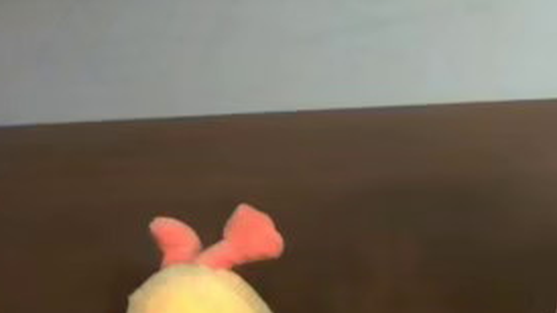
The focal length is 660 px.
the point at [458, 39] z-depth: 60.0 cm
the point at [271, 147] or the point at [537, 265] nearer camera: The point at [537, 265]
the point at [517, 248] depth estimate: 40.4 cm
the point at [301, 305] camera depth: 38.2 cm
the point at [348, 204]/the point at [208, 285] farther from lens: The point at [348, 204]
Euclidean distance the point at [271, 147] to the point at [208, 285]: 27.9 cm
